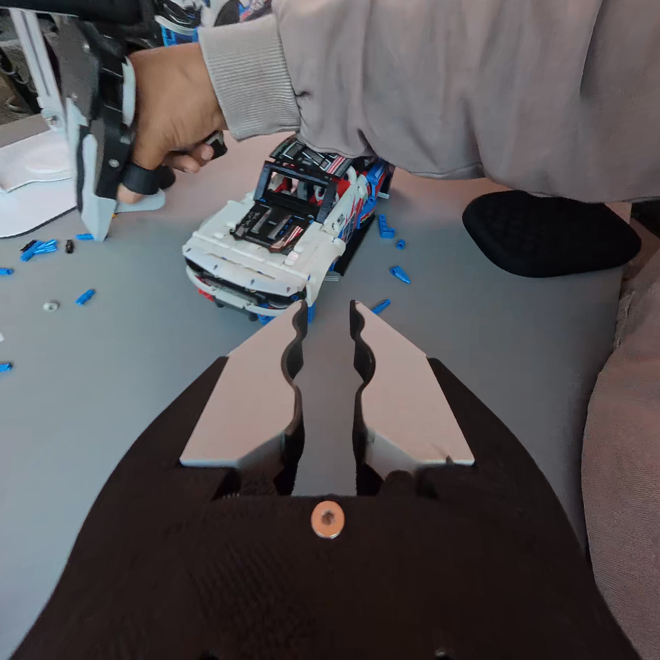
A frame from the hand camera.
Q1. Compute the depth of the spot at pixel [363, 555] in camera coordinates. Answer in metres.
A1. 0.046 m.

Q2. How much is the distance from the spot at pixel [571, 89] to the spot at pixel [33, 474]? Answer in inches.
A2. 16.5 in.

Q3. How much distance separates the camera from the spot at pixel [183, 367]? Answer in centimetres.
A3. 21.3 cm.

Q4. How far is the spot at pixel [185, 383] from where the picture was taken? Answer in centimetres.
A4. 20.7 cm.

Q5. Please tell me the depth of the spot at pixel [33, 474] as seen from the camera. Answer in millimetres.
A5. 170 mm.

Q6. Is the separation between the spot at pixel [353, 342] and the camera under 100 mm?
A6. No.

